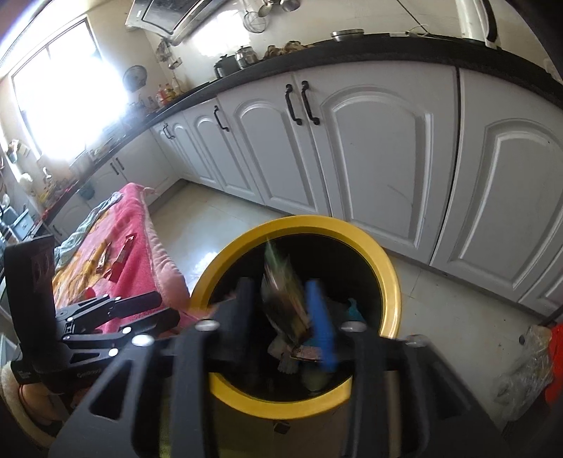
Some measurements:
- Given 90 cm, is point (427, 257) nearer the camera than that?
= yes
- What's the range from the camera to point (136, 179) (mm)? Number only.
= 1552
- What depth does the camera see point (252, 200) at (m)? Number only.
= 1.159
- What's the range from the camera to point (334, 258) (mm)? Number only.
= 322
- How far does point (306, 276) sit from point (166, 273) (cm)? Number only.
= 23.7
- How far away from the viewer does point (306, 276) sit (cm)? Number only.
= 38.4
